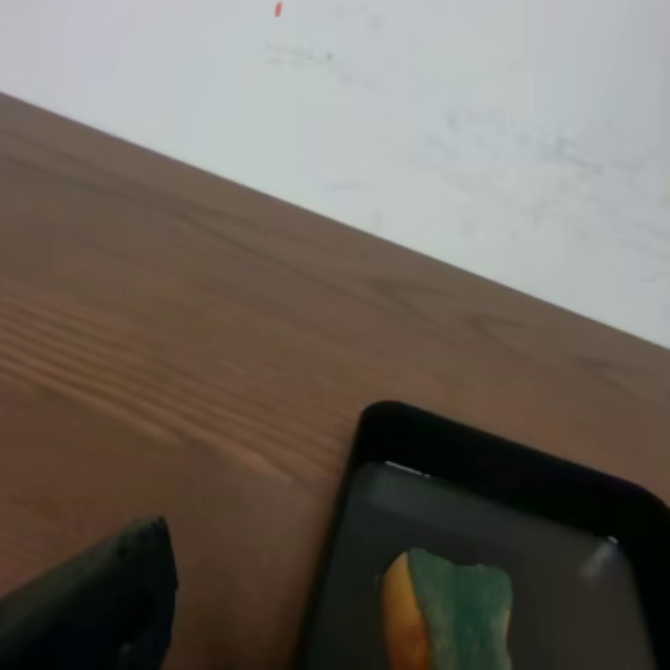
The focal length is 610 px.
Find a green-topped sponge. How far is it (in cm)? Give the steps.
Location: (445, 602)
Endpoints: (384, 609), (509, 609)
Size in the image = 509 − 384 = 125 px
Actual size ≈ 5.3 cm
Distance = focal length × actual size / size in the image = 610 × 5.3 / 125 = 25.9 cm
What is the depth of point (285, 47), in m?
0.519
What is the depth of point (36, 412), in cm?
29.0
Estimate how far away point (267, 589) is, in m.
0.259
